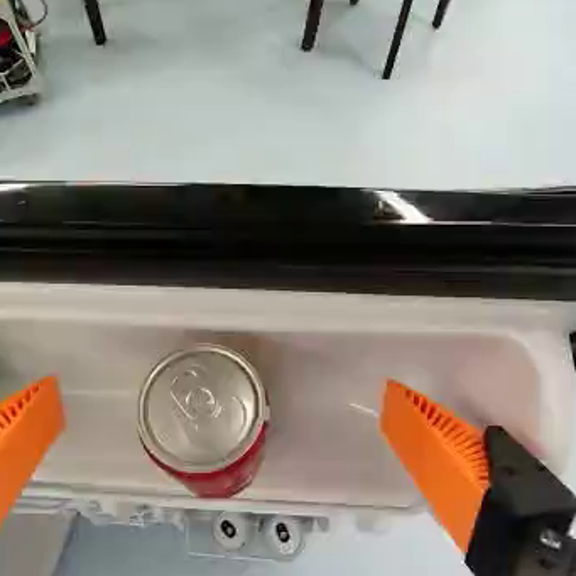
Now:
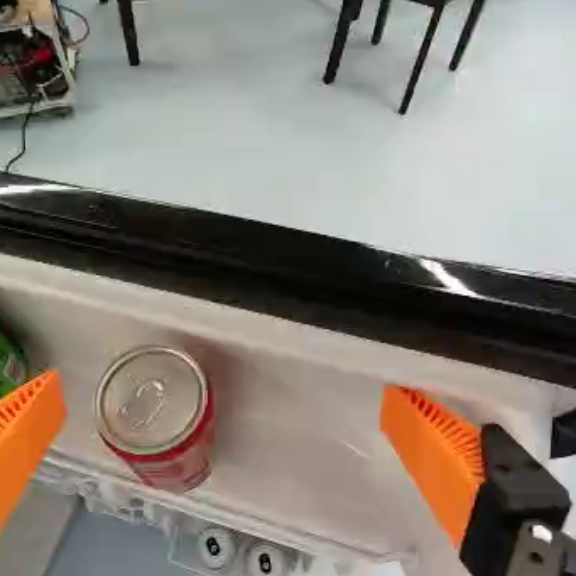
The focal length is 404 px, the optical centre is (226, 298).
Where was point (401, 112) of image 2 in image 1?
[385, 75]
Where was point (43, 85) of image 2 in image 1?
[3, 73]
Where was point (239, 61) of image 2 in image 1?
[211, 33]
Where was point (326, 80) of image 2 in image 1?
[305, 46]
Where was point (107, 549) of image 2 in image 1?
[110, 561]
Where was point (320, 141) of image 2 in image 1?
[302, 113]
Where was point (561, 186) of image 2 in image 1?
[554, 145]
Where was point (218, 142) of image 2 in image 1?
[195, 122]
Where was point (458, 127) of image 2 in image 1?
[445, 89]
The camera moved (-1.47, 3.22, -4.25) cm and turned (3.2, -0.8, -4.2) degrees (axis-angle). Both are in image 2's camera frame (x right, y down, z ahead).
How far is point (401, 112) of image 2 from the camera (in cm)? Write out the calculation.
Same point in image 1: (385, 75)
Lens distortion: small
Without the rotation = (385, 75) rotated by (-3.2, 0.8, 4.2) degrees = (402, 114)
Parallax in y = 114 - 112 = 2 px, too small to triangulate
Depth ≈ 157.1 cm
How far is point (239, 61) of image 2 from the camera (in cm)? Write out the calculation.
Same point in image 1: (211, 33)
Lens distortion: small
Without the rotation = (211, 33) rotated by (-3.2, 0.8, 4.2) degrees = (235, 64)
Parallax in x = 235 - 239 = -4 px, too small to triangulate
Depth ≈ 180.2 cm
